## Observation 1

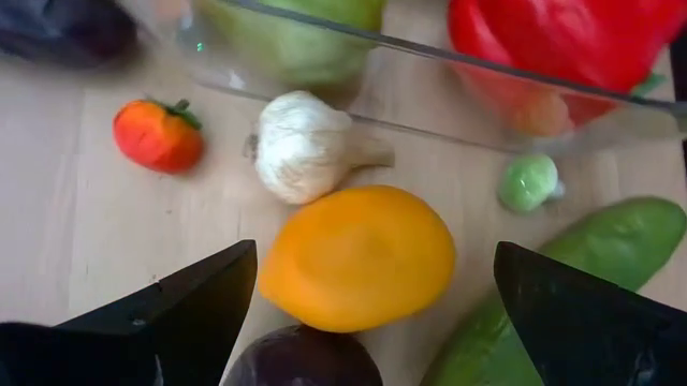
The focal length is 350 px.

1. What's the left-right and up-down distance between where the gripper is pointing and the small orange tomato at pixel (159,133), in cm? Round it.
9 cm left / 3 cm up
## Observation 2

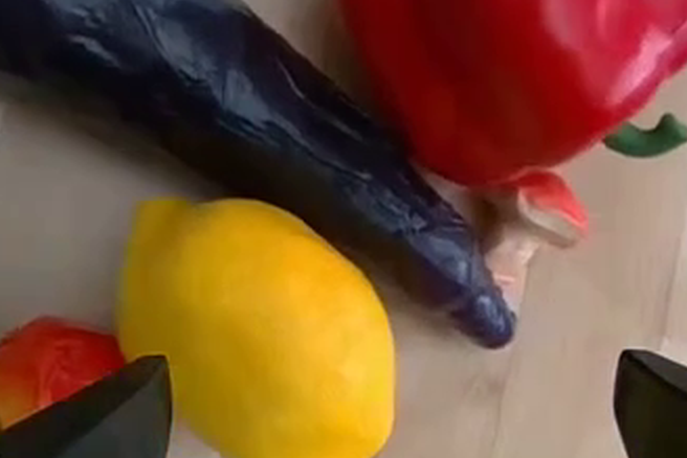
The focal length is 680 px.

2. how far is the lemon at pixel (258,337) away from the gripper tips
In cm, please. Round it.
3 cm
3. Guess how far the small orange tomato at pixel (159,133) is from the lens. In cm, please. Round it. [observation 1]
14 cm
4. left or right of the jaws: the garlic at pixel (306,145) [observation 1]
left
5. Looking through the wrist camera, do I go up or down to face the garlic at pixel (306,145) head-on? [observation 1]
up
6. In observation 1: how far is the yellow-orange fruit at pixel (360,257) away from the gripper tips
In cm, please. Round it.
1 cm
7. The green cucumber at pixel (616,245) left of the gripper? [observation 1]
no
